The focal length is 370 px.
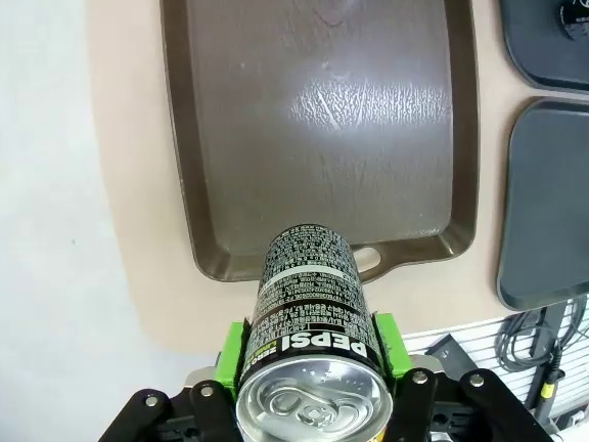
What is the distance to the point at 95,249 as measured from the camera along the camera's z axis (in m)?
0.460

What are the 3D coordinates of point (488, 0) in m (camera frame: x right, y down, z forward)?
(0.202, -0.232, 0.302)

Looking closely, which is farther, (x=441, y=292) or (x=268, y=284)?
(x=441, y=292)

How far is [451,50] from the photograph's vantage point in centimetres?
31.7

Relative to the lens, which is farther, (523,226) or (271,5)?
(523,226)

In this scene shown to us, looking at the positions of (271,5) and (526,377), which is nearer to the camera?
(271,5)

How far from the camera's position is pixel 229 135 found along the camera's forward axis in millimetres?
341

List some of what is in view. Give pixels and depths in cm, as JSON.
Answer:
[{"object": "brown tray", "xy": [320, 109], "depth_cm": 33.6}, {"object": "can", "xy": [314, 406], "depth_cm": 10.4}]

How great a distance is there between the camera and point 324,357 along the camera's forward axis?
0.101 metres

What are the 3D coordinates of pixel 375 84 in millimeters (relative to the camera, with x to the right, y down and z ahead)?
(77, -129, 329)

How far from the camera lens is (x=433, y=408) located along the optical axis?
0.284 feet

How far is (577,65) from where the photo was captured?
1.054 ft

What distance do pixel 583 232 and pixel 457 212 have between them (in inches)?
8.62

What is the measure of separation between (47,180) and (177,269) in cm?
20.0

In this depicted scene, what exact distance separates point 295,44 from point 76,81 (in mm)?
226

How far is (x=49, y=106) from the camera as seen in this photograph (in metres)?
0.325

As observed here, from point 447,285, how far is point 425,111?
8.00 inches

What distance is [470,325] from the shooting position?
0.613m
